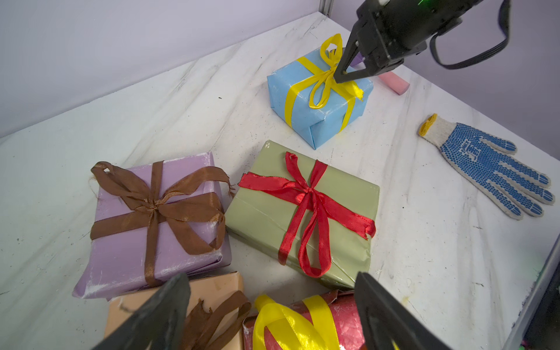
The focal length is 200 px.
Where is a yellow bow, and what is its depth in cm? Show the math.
Pixel: (296, 334)
Endpoints: (255, 322), (334, 322)
Apparent size = 334 − 255 = 79 px
Actual size ≈ 7.2 cm
Distance from the camera = focal length × actual size ÷ apparent size = 200 × 7.2 ÷ 79 = 18.2 cm
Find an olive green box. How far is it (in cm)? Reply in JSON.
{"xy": [259, 215], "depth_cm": 24.0}
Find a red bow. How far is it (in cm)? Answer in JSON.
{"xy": [296, 192], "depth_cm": 25.2}
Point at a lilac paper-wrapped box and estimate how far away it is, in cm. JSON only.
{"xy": [113, 274], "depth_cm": 19.4}
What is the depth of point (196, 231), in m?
0.21
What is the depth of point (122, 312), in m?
0.19
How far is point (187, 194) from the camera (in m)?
0.23
